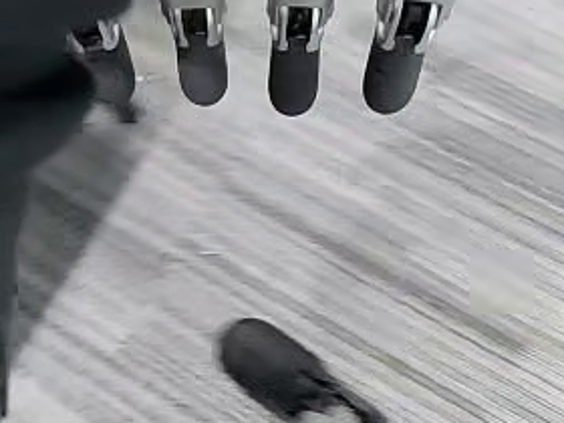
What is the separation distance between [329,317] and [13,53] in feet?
1.772

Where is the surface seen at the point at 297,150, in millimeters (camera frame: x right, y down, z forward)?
(14, -59, 625)

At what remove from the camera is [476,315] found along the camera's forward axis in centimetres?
57.8

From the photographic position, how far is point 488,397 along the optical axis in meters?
0.562

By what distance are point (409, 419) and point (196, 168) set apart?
0.309m

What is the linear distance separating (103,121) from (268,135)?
0.560 ft

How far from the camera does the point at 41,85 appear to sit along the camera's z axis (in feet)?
0.222

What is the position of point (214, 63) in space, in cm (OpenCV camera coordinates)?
(-2.0, -4.2, 18.5)

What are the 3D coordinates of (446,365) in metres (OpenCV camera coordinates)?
(0.145, 0.138, 0.570)

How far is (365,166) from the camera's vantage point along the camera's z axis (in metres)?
0.616

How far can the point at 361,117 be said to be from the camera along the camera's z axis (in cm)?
62.7

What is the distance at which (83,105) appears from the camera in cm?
7.4

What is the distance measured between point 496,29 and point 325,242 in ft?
0.863

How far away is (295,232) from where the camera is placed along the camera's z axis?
1.991ft

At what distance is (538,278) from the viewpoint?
1.909 ft

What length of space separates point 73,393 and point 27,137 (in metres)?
0.578

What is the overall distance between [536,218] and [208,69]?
48.2 cm

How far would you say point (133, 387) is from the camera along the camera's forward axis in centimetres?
58.5
